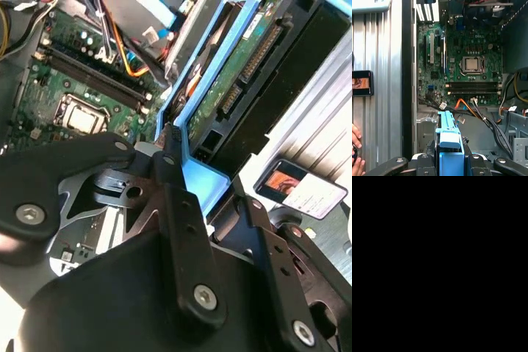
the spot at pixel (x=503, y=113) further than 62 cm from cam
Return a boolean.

False

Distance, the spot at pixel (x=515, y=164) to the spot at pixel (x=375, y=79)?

44.1 cm.

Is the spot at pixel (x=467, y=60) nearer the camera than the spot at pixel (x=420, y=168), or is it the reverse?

The spot at pixel (x=420, y=168).

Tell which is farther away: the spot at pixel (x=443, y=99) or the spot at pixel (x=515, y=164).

The spot at pixel (x=443, y=99).

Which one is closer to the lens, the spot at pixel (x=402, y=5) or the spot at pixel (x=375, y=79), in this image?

The spot at pixel (x=402, y=5).

